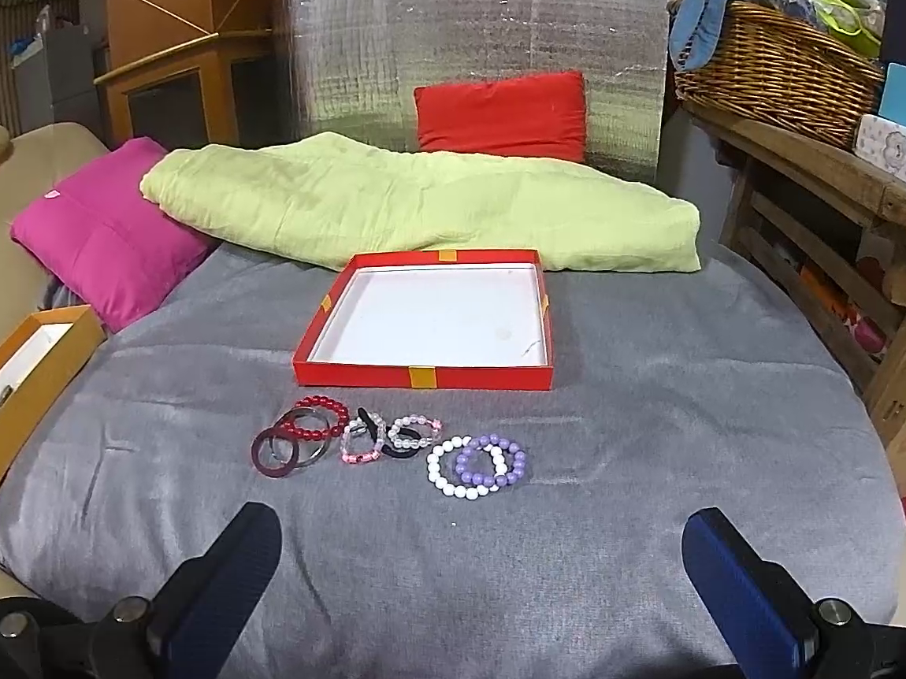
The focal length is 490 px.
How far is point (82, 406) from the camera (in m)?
0.469
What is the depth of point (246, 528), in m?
0.092
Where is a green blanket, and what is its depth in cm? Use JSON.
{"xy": [323, 199], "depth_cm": 71.1}
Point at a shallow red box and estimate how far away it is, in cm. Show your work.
Position in the image: (411, 320)
Opposite edges: (313, 319), (549, 319)
Apparent span = 549 − 313 = 236 px
Actual span ≈ 28.5 cm
Depth = focal length × actual span ÷ apparent span = 490 × 28.5 ÷ 236 = 59.2 cm
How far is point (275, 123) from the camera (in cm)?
115.7
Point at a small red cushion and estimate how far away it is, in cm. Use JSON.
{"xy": [533, 117], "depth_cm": 102.9}
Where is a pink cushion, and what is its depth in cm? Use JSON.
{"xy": [113, 249], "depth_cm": 60.9}
